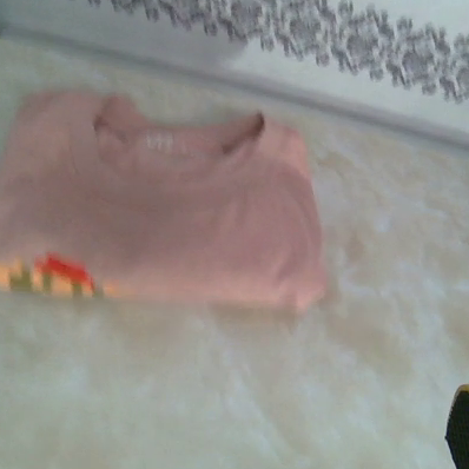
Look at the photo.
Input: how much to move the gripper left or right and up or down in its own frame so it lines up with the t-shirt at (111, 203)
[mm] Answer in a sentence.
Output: To center the t-shirt at (111, 203) on the tool axis, the gripper moves 76 mm left and 52 mm down.
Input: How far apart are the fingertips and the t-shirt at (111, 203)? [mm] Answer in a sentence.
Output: The gap between the jaw tips and the t-shirt at (111, 203) is about 255 mm.
